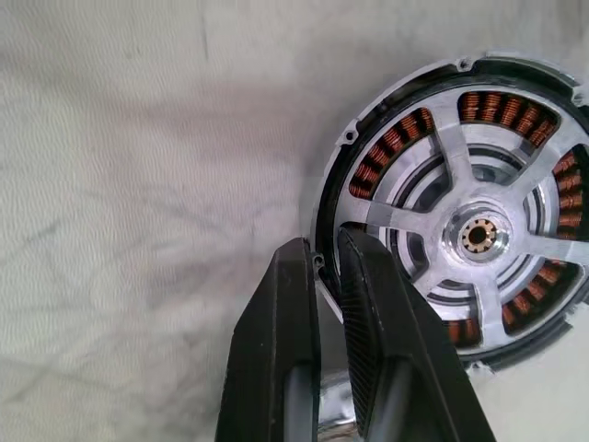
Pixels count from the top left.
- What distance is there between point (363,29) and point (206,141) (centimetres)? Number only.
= 6.1
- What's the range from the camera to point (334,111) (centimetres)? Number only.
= 11.4
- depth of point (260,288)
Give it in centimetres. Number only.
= 7.1
